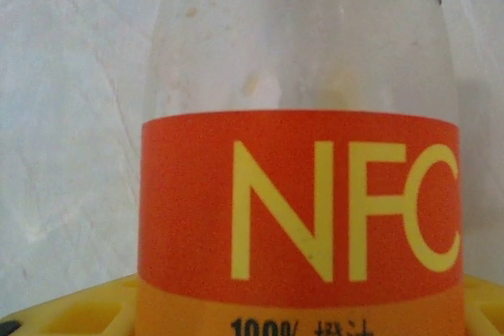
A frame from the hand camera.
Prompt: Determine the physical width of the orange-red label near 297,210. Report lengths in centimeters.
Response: Approx. 2.8 cm

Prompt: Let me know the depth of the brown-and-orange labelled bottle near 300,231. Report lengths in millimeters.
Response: Approx. 52 mm

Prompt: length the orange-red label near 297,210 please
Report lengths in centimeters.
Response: Approx. 5.6 cm

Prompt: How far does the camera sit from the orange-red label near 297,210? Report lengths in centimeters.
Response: Approx. 5.2 cm

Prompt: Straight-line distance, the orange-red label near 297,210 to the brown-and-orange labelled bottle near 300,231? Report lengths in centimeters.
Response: Approx. 0.3 cm

